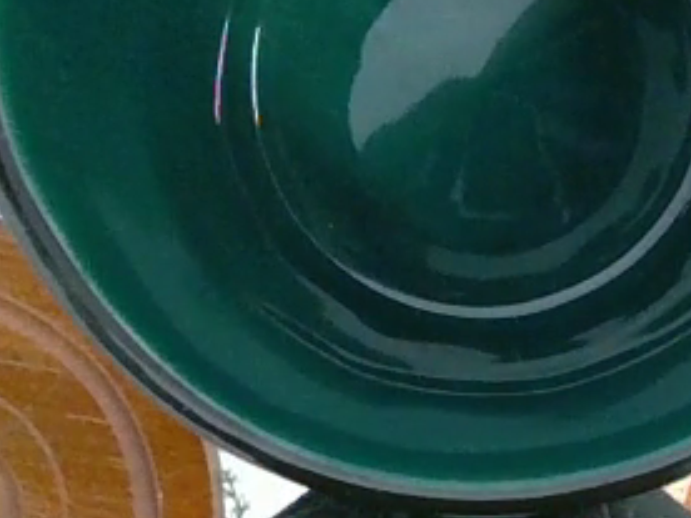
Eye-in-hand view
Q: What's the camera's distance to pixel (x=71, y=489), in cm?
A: 20.2 cm
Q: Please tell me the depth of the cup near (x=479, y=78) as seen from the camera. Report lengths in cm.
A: 13.3 cm
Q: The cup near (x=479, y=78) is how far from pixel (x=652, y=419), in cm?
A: 5.4 cm
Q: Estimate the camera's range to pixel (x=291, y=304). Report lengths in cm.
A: 12.6 cm
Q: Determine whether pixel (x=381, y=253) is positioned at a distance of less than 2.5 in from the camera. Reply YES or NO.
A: NO
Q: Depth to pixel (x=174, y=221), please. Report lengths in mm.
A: 117 mm
